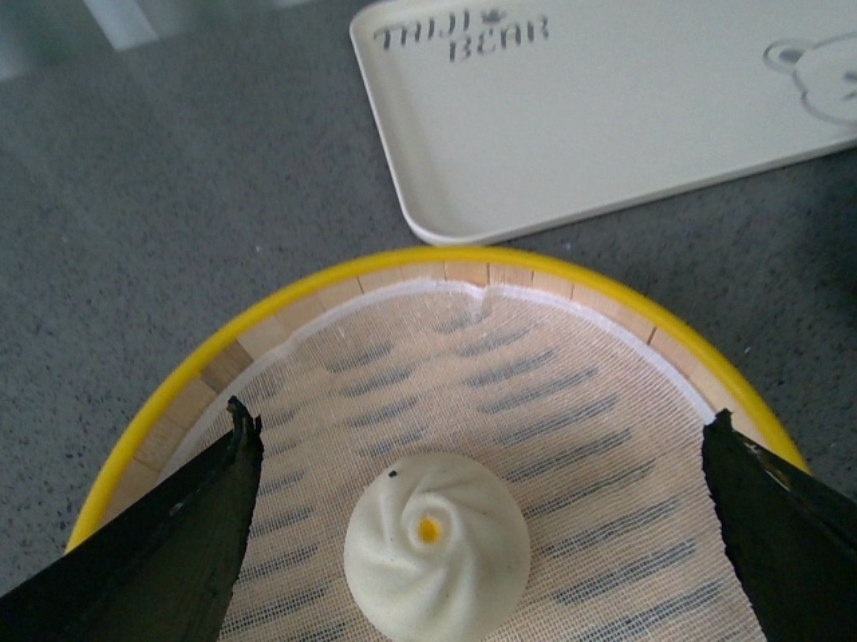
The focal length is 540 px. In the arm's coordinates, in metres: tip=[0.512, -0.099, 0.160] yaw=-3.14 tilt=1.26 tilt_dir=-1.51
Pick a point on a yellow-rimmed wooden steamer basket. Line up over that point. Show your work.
Yellow-rimmed wooden steamer basket: at (202, 388)
Going straight down, the gripper lands at: (495, 556)
Gap right in the image: about -0.102 m
Gap up in the image: about 0.063 m
Image right, in the arm's axes = (cos(yaw), sin(yaw)) = (cos(-3.14), sin(-3.14)) = (-1.000, -0.002)
Image up, in the arm's axes = (-sin(yaw), cos(yaw)) = (0.002, -1.000)
Move = gap right * image right + gap up * image up = -0.102 * (-1.000, -0.002) + 0.063 * (0.002, -1.000) = (0.102, -0.063) m
New position = tip + move = (0.512, -0.099) + (0.102, -0.063) = (0.614, -0.162) m
Distance to move = sqrt(0.102^2 + (-0.063)^2) = 0.120 m
Lined up before the move (within 0.02 m)? 0.120 >= 0.02, so no
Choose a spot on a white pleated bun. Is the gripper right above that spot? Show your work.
White pleated bun: at (431, 543)
Going straight down, the gripper lands at: (495, 556)
Gap right in the image: about -0.017 m
Gap up in the image: about 0.003 m
Image right, in the arm's axes = (cos(yaw), sin(yaw)) = (cos(-3.14), sin(-3.14)) = (-1.000, -0.002)
Image up, in the arm's axes = (-sin(yaw), cos(yaw)) = (0.002, -1.000)
Move = gap right * image right + gap up * image up = -0.017 * (-1.000, -0.002) + 0.003 * (0.002, -1.000) = (0.017, -0.003) m
New position = tip + move = (0.512, -0.099) + (0.017, -0.003) = (0.529, -0.102) m
Distance to move = sqrt(0.017^2 + (-0.003)^2) = 0.017 m
Lined up (within 0.02 m)? 0.017 < 0.02, so yes
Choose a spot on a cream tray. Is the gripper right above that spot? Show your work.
Cream tray: at (630, 121)
Going straight down, the gripper lands at: (495, 556)
Gap right in the image: about 0.104 m
Gap up in the image: about 0.270 m
Image right, in the arm's axes = (cos(yaw), sin(yaw)) = (cos(-3.14), sin(-3.14)) = (-1.000, -0.002)
Image up, in the arm's axes = (-sin(yaw), cos(yaw)) = (0.002, -1.000)
Move = gap right * image right + gap up * image up = 0.104 * (-1.000, -0.002) + 0.270 * (0.002, -1.000) = (-0.103, -0.270) m
New position = tip + move = (0.512, -0.099) + (-0.103, -0.270) = (0.409, -0.369) m
Distance to move = sqrt((-0.103)^2 + (-0.270)^2) = 0.289 m
Lined up (within 0.02 m)? 0.289 >= 0.02, so no
